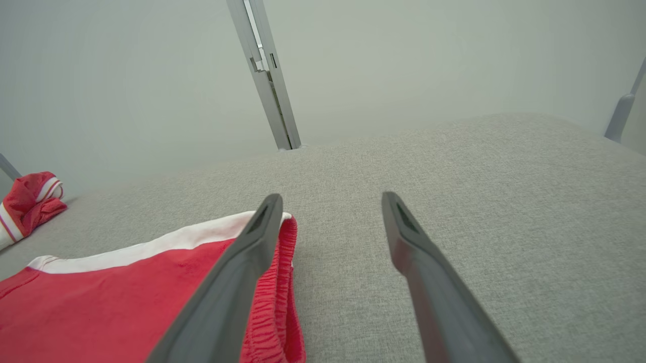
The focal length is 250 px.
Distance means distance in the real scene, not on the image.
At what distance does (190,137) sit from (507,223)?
80.5 cm

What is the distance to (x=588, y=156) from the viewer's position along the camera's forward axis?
0.931 ft

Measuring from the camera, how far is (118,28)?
593mm

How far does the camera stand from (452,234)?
22.3 cm

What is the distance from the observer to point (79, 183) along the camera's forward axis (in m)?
0.867

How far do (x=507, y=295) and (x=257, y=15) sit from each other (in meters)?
0.687

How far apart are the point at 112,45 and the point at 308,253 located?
0.771 metres

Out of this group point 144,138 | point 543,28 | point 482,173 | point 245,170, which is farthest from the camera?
point 144,138

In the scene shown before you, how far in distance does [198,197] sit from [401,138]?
325 mm

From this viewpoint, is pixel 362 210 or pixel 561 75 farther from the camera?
pixel 561 75

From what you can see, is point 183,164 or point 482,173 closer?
point 482,173

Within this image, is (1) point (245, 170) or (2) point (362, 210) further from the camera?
(1) point (245, 170)

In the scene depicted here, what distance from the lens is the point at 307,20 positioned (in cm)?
58.4

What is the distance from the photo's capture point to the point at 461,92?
67.0 cm

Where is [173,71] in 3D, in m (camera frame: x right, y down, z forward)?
(-0.397, -0.289, 0.652)

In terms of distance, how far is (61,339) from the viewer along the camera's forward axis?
0.643ft

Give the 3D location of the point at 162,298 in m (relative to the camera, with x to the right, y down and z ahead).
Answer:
(-0.136, 0.101, 0.207)

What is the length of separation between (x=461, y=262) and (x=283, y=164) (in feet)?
0.931

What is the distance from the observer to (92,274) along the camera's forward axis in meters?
0.252

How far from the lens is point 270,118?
726 mm

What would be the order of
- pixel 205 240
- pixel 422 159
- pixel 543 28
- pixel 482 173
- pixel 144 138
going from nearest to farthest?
pixel 205 240 < pixel 482 173 < pixel 422 159 < pixel 543 28 < pixel 144 138

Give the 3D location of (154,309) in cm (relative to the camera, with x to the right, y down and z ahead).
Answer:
(-13.9, 10.8, 20.2)

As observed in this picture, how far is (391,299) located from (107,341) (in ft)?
0.746
